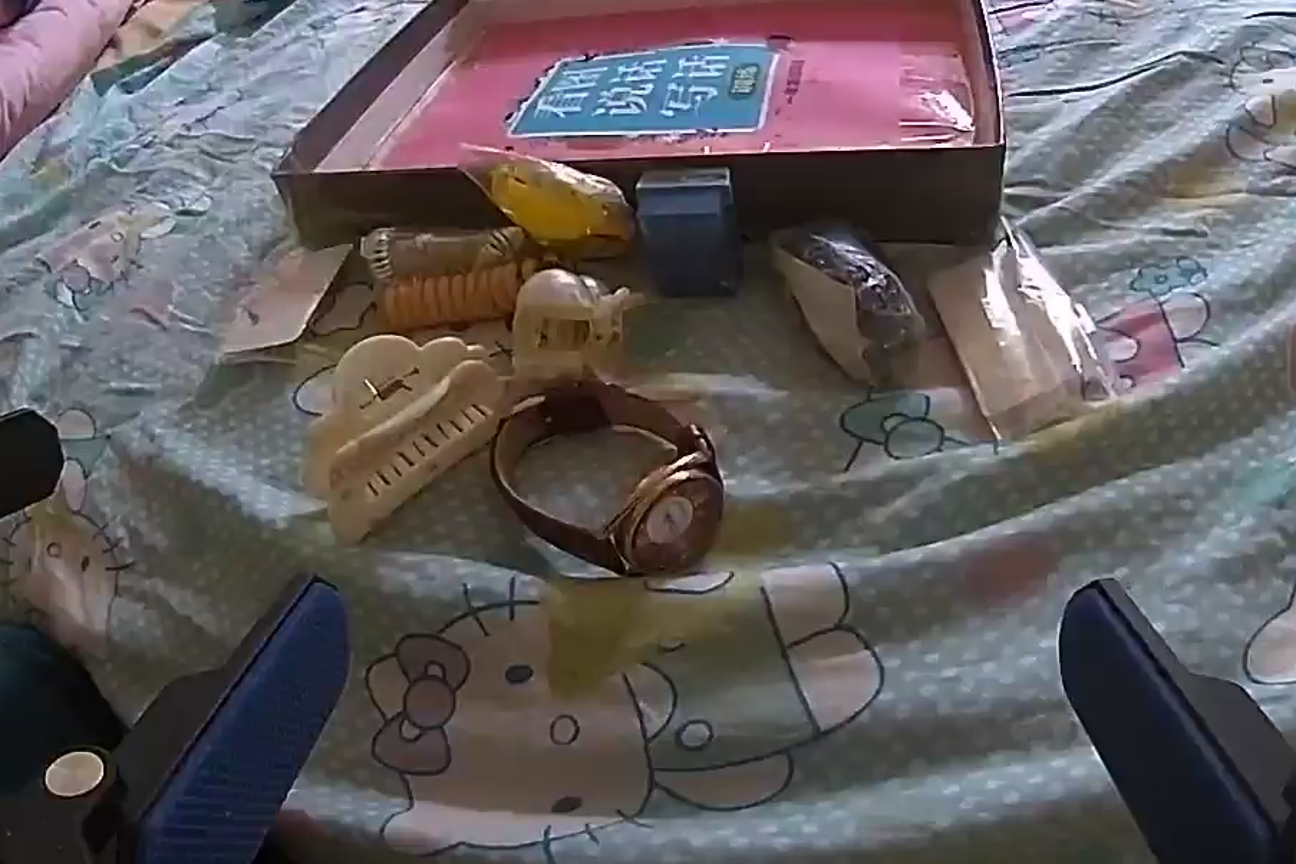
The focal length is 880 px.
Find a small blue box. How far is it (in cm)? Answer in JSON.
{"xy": [692, 246], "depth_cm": 29.9}
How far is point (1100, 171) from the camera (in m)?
0.333
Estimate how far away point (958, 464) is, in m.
0.230
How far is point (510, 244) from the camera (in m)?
0.315
